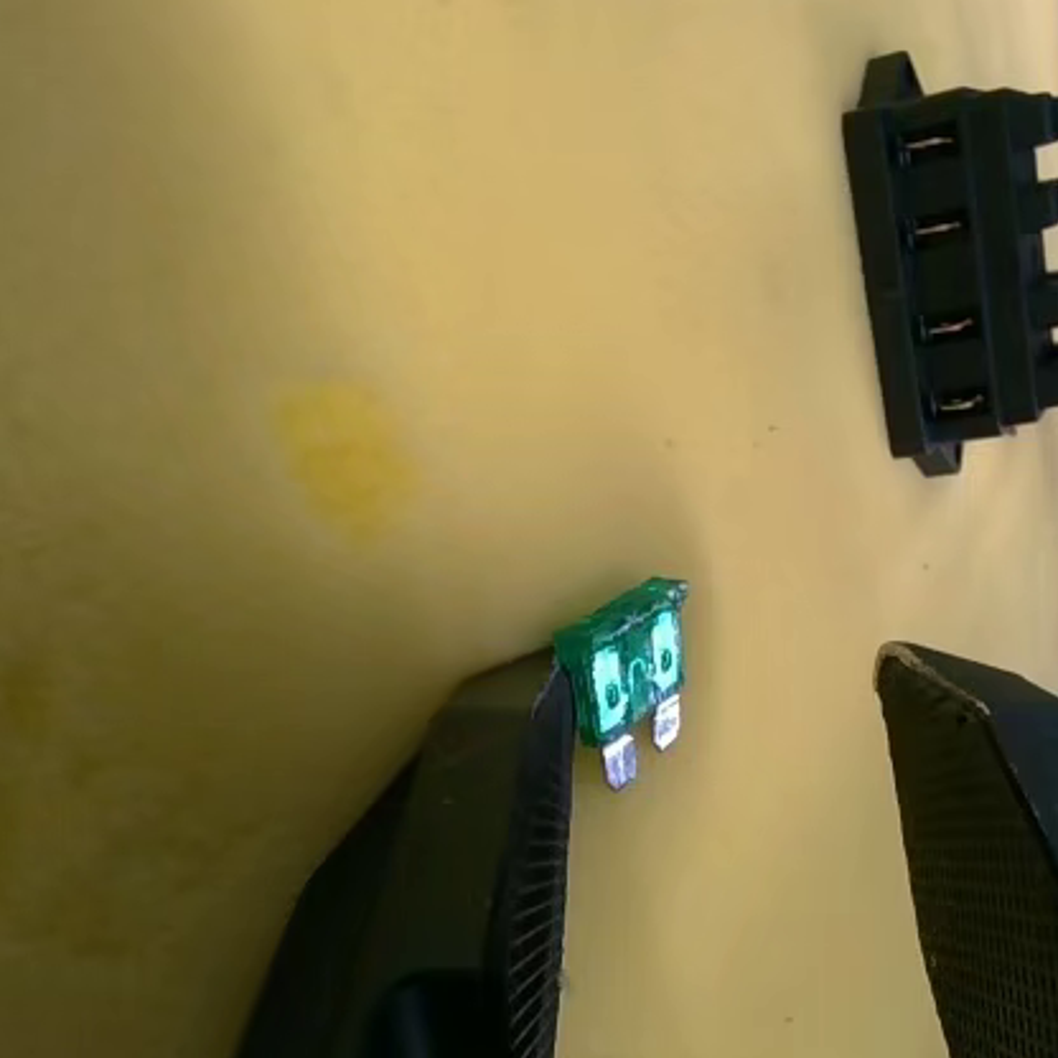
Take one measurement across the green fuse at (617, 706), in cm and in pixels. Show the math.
Actual size ≈ 2.0 cm
Opposite edges: (615, 789), (621, 596)
Size in the image = sqrt((621 - 615)^2 + (789 - 596)^2) = 193 px
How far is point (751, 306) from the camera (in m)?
0.14
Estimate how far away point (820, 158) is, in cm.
16.9
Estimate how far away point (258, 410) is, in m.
0.07
